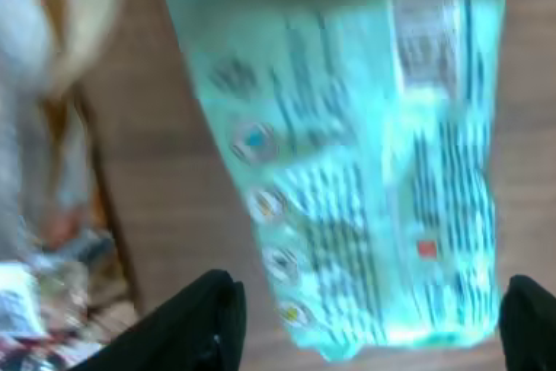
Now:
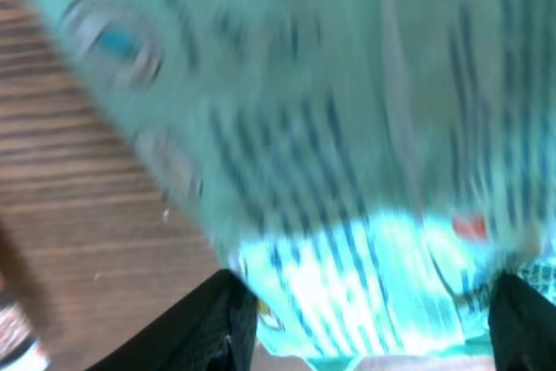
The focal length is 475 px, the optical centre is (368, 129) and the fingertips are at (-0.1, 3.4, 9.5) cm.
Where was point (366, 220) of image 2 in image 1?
[369, 243]
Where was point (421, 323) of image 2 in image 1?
[400, 321]
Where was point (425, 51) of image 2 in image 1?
[406, 147]
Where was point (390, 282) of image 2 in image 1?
[381, 288]
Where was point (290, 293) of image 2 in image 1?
[318, 296]
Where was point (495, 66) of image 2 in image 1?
[437, 157]
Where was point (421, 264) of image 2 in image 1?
[400, 275]
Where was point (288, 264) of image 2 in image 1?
[323, 273]
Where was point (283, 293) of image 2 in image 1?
[313, 296]
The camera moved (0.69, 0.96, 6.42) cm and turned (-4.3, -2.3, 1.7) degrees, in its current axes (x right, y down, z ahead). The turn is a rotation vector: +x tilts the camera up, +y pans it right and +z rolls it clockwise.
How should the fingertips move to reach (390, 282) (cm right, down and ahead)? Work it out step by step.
Match in image 1: (381, 288)
Lens distortion: small
Without the rotation = (381, 288) rotated by (4.3, 2.3, -1.7) degrees = (404, 249)
Disparity in y = 249 − 282 = -33 px
Pixels from centre = 249 − 129 = 120 px
Depth = (focal length × move down − pixels from centre × move ahead) / disparity = (475 × 0.96 − 120 × 6.42) / (-33) = (456 − 770.4) / (-33) = -314.4 / (-33) = 9.5 cm
Right of the camera = (x − centre x) × depth / focal length = (390 − 368) × 9.5 / 475 = 0.4 cm
Down from the camera = (y − centre y) × depth / focal length = (282 − 129) × 9.5 / 475 = 3.1 cm
Offset = (right, down, depth) − fingertips = (0.4, 3.1, 9.5) − (-0.1, 3.4, 9.5) = (0.5, -0.3, 0.0) cm
Between the fingers? yes
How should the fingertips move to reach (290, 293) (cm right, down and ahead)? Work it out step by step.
Match in image 1: (318, 296)
Lens distortion: small
Without the rotation = (318, 296) rotated by (4.3, 2.3, -1.7) degrees = (342, 258)
Disparity in x = 342 − 290 = 52 px
Pixels from centre = 342 − 368 = -26 px
Depth = (focal length × move right − pixels from centre × move ahead) / disparity = (475 × 0.69 − (-26) × 6.42) / 52 = (327.75 − (-166.92)) / 52 = 494.67 / 52 = 9.5 cm
Right of the camera = (x − centre x) × depth / focal length = (290 − 368) × 9.5 / 475 = -1.6 cm
Down from the camera = (y − centre y) × depth / focal length = (293 − 129) × 9.5 / 475 = 3.3 cm
Offset = (right, down, depth) − fingertips = (-1.6, 3.3, 9.5) − (-0.1, 3.4, 9.5) = (-1.5, -0.1, 0.0) cm
Between the fingers? yes
